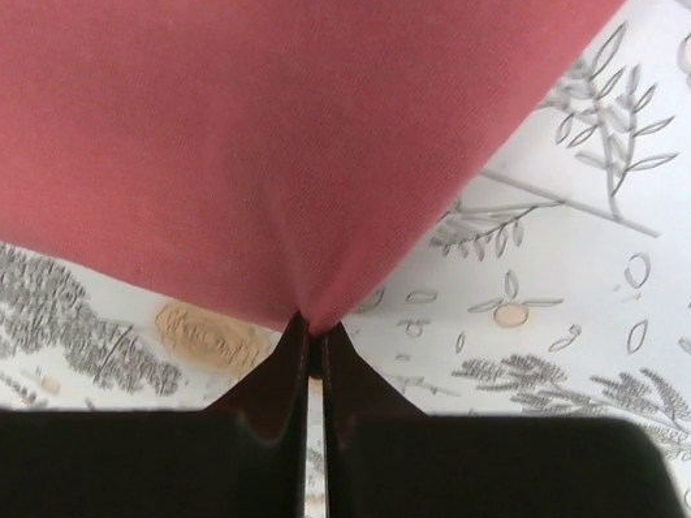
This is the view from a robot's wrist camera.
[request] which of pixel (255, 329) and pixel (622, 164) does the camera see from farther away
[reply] pixel (255, 329)
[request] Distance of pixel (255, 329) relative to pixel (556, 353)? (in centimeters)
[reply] 9.3cm
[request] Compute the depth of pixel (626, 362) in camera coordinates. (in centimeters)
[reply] 15.2cm
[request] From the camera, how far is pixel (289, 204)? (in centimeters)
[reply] 12.6cm
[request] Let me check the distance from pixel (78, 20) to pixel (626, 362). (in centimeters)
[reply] 16.7cm
